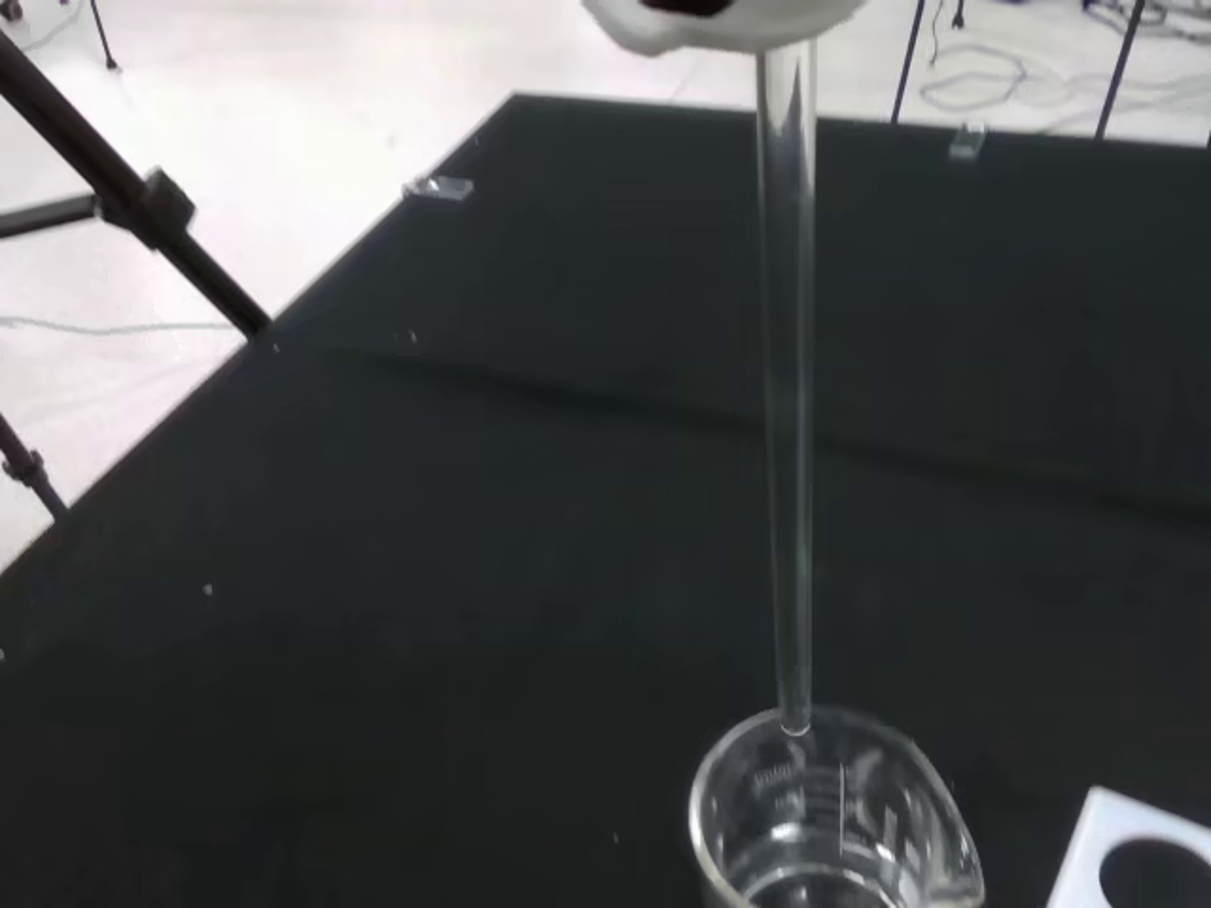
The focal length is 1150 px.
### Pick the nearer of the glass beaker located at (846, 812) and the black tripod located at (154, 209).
the glass beaker

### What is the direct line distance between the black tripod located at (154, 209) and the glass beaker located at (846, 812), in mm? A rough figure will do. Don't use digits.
four hundred ninety-eight millimetres

